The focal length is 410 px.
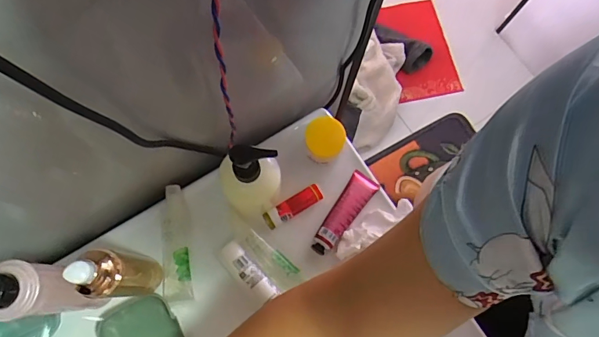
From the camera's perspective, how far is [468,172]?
24.9cm

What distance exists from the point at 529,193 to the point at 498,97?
150.1cm

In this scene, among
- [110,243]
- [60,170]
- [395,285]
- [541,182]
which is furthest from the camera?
[110,243]

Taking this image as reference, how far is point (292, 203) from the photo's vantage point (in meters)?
0.49

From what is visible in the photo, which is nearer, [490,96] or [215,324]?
[215,324]

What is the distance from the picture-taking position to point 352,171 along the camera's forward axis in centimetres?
51.6

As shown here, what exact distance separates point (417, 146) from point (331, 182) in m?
1.08

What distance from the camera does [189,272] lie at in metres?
0.47

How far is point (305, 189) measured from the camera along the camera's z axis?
490 mm

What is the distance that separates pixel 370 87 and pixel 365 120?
0.398 feet

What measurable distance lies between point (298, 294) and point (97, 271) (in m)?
0.16

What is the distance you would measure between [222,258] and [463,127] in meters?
1.28

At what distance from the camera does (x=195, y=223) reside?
0.47m

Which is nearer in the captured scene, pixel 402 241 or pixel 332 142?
pixel 402 241

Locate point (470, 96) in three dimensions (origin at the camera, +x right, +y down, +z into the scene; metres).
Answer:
(0.650, -0.273, 1.567)

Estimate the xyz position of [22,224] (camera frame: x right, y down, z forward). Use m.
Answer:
(-0.288, 0.059, 0.430)

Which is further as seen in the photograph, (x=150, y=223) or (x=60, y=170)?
(x=150, y=223)

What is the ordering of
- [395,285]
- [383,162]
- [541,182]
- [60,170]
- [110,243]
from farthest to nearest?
[383,162] → [110,243] → [60,170] → [395,285] → [541,182]

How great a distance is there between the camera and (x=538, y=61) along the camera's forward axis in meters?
1.55

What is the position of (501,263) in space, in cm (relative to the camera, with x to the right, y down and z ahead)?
(11.5, 5.4, 23.4)

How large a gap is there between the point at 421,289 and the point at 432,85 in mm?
1415

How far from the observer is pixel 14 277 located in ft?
1.03

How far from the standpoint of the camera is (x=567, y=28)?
1.45m
